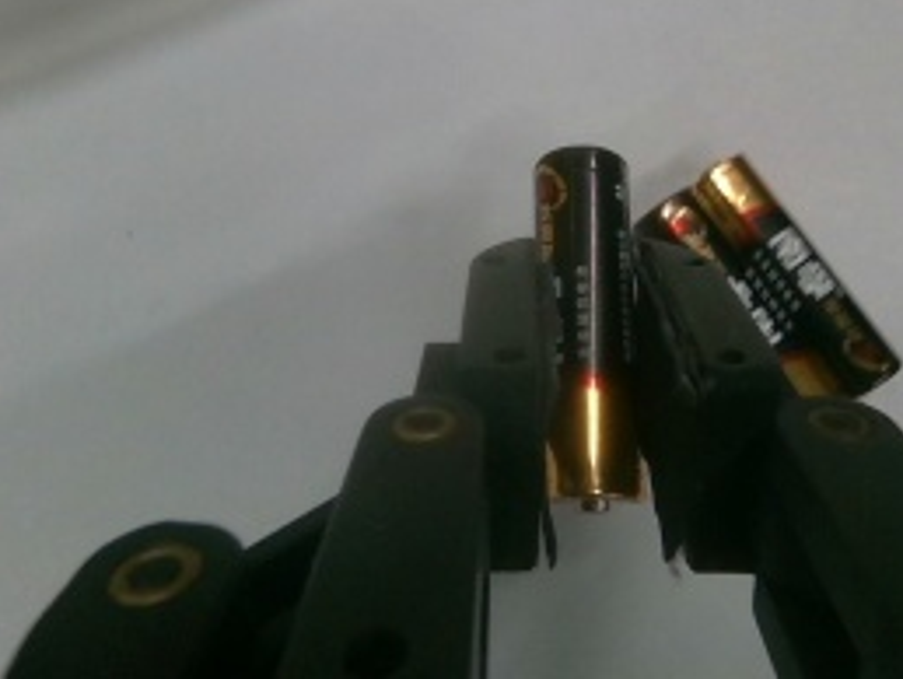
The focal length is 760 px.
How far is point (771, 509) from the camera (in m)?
0.074
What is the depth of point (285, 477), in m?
0.120
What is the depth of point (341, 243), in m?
0.136
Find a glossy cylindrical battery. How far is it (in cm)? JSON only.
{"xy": [582, 232], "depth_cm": 9.5}
